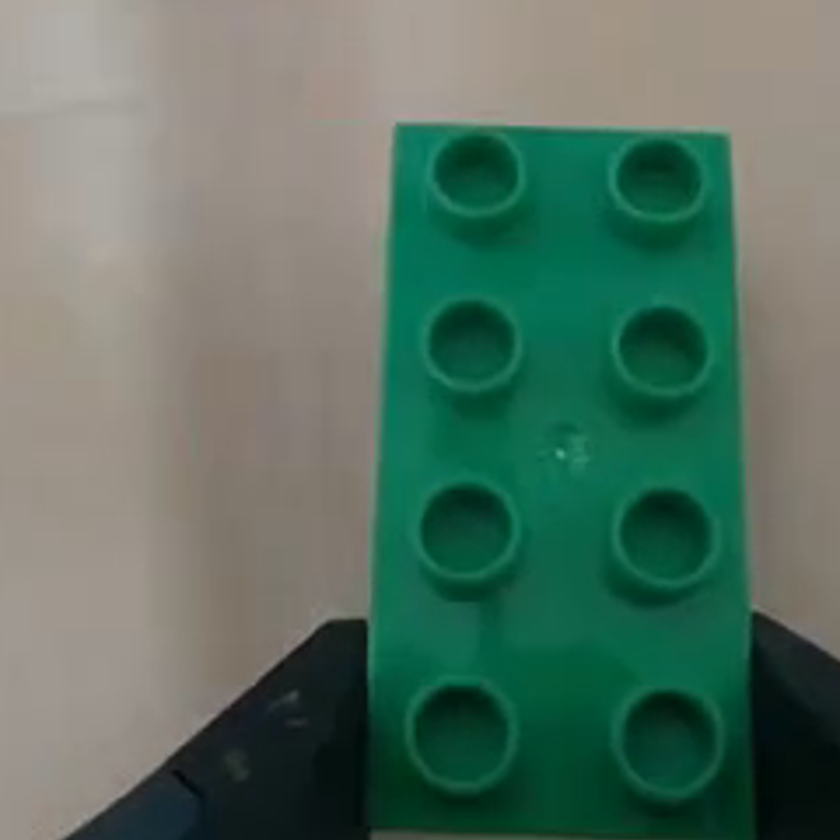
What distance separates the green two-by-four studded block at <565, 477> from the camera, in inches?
~3.6 in
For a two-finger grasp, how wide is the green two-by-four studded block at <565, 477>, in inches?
~1.2 in
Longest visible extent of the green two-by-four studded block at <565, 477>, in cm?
~5.9 cm
